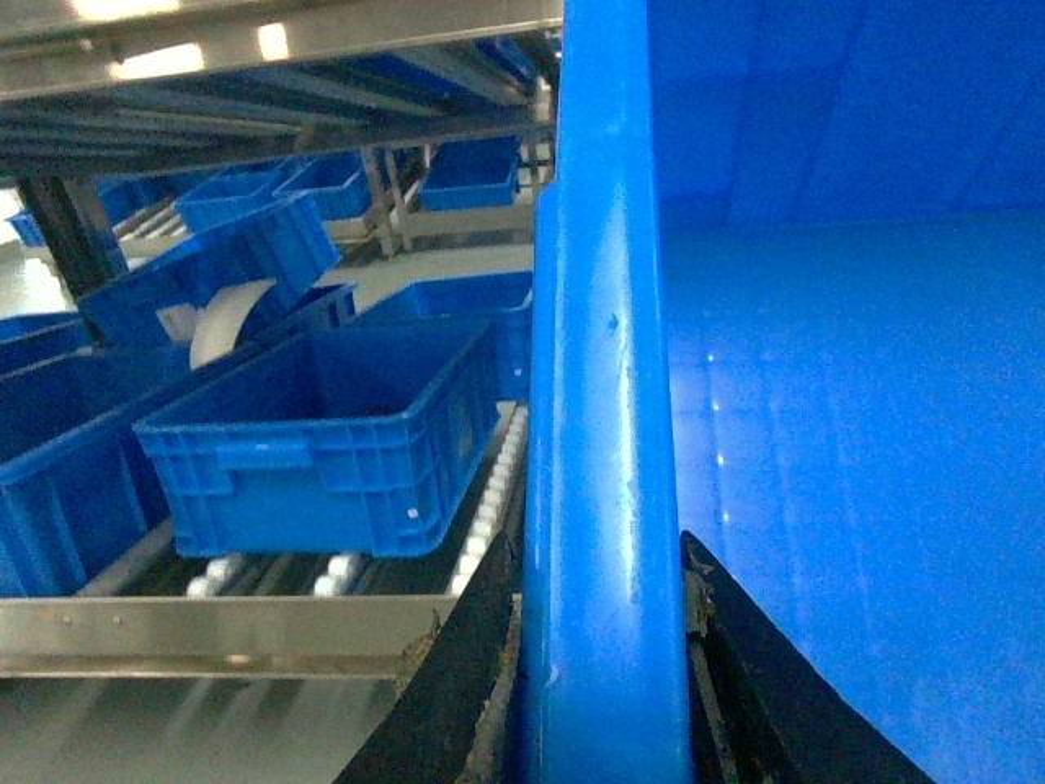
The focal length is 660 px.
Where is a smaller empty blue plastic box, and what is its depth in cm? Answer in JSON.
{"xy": [327, 433], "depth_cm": 64.9}
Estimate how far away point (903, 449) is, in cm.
23.6
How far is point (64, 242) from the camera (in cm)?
123.1
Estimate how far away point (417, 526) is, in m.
0.687
